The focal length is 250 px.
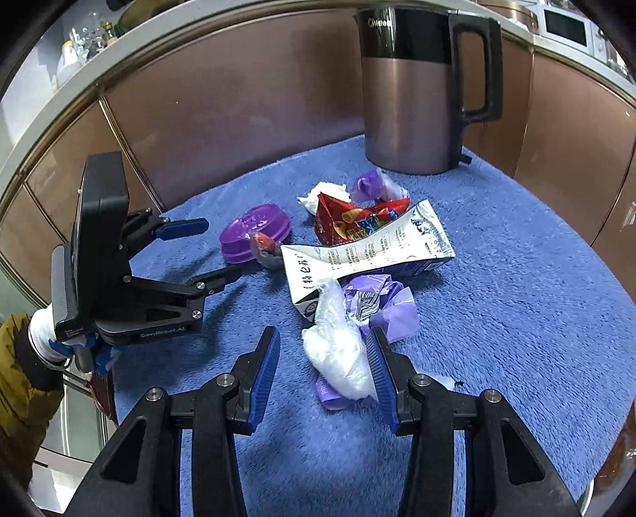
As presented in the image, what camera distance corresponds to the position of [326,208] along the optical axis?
18.9 cm

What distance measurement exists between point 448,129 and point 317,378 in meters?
0.32

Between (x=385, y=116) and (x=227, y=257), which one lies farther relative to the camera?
(x=385, y=116)

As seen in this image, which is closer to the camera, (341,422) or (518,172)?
(341,422)

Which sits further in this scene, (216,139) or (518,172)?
(518,172)

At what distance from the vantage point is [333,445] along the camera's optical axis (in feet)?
0.44

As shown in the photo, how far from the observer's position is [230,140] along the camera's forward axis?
1.178ft

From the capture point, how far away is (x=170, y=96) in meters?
0.26

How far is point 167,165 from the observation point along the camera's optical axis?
0.34m

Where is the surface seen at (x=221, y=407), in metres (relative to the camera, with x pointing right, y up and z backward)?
(-0.031, -0.042, -0.063)

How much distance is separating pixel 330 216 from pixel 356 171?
174 mm

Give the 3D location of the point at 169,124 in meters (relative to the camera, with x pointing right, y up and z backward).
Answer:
(-0.251, 0.239, -0.288)

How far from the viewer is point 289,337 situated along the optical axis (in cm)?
19.0

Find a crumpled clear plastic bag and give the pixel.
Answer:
(338, 354)

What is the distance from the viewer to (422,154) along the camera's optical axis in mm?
283

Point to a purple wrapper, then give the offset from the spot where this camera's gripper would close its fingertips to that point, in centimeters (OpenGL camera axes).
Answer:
(382, 304), offset (3.5, 1.6, -1.7)

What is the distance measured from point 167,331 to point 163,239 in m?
0.11

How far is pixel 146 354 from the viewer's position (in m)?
0.20

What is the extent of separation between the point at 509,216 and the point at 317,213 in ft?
0.77
